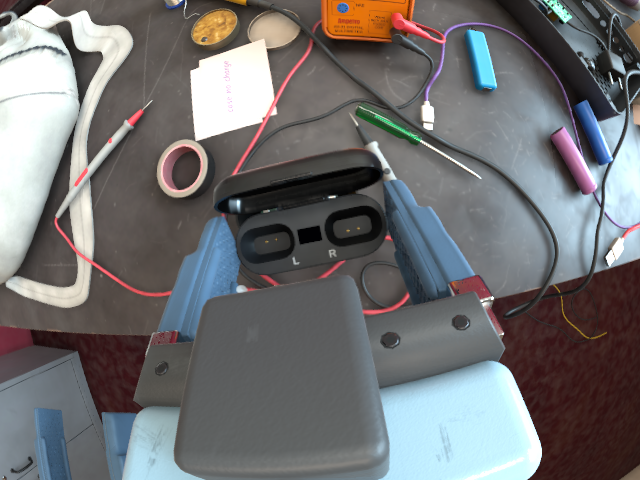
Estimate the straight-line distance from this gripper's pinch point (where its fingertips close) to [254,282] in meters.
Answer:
0.09

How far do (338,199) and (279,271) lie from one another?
48 mm

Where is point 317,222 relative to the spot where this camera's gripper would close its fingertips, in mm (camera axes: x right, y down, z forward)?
(5, 1, -2)

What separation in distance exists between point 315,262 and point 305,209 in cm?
2.8

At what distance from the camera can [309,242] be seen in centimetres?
15.6

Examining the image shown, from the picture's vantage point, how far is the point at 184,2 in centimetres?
23.2

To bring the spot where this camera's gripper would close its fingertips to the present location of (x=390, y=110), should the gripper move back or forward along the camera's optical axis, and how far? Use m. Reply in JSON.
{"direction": "forward", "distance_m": 0.065}

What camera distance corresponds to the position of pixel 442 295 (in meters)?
0.09

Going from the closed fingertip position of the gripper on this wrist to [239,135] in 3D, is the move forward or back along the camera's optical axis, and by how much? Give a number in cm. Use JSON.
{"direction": "forward", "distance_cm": 7.2}

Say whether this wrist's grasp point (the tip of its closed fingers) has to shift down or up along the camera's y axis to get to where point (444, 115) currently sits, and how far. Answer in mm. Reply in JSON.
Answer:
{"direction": "up", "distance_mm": 92}

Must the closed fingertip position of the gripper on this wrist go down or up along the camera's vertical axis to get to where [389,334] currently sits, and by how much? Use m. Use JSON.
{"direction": "down", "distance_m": 0.032}

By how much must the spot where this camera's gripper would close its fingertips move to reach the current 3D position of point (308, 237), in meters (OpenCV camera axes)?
(0.001, 0.009, -0.002)

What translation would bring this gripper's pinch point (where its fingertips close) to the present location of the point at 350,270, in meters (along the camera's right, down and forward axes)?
(0.030, 0.033, 0.069)

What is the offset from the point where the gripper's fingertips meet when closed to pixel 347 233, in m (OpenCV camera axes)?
(0.022, 0.007, 0.009)

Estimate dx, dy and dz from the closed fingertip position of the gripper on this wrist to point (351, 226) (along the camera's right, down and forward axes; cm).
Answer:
(2.4, 0.3, 0.9)

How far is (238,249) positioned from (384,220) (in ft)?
0.26

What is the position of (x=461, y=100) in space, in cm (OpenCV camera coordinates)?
(12.0, -11.8, 21.9)

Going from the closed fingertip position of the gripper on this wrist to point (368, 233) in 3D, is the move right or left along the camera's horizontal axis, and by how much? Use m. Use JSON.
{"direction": "right", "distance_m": 0.033}

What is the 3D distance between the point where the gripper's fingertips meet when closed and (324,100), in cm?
12.3

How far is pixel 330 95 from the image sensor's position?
226 millimetres
